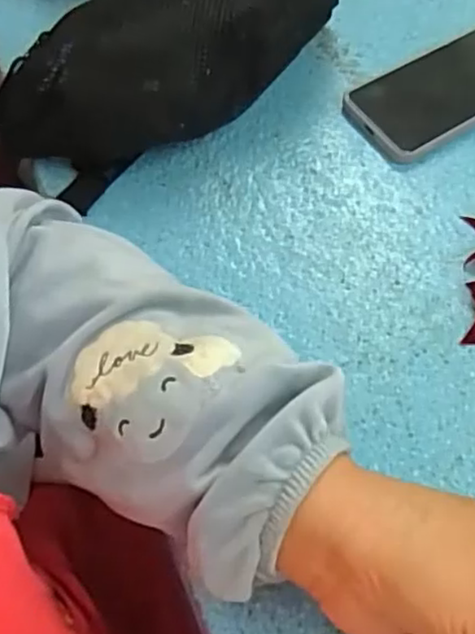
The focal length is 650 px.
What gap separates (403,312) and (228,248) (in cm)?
11.8

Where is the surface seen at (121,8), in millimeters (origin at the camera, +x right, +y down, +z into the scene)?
(-74, -194, 399)

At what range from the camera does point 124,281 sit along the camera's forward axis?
31.9 cm

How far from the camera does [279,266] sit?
41.4cm

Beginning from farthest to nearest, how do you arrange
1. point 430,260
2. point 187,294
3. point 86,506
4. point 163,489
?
point 86,506 > point 430,260 > point 187,294 > point 163,489

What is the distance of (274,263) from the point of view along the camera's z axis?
1.360ft

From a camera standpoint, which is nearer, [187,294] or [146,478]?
[146,478]

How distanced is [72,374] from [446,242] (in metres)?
0.241

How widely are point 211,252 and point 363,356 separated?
0.118 metres

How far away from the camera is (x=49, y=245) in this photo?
12.91 inches

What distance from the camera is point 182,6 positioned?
403 millimetres

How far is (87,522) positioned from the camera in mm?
446

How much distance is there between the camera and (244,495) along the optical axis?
264mm

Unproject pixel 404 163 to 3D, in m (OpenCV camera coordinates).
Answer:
(0.117, -0.107, 0.439)

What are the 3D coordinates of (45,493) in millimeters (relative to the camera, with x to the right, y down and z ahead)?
(-117, 106, 457)

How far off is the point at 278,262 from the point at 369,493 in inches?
7.26

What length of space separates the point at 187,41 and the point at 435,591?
0.325 m

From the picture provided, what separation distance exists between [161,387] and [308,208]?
193 mm

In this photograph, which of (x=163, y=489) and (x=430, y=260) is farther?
(x=430, y=260)

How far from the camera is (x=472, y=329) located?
0.381m

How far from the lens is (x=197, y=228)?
0.432 meters

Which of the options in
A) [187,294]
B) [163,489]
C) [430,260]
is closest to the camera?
[163,489]

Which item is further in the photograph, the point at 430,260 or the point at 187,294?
the point at 430,260
